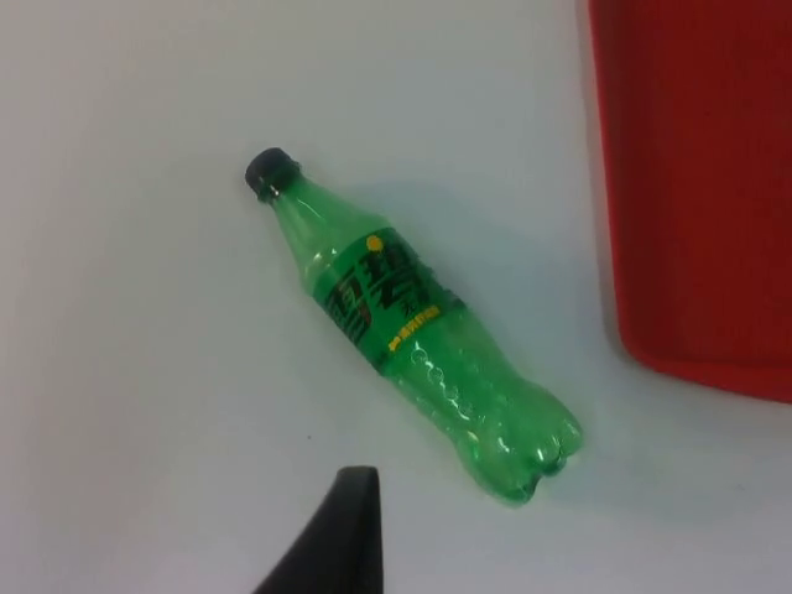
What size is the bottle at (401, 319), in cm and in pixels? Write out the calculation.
True size ≈ 24.0 cm
Edge pixels: (251, 162), (550, 474)
Apparent size = sqrt((550 - 251)^2 + (474 - 162)^2) = 432 px
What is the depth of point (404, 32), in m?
0.518
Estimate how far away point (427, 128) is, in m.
0.494
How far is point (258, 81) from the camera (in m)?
0.502
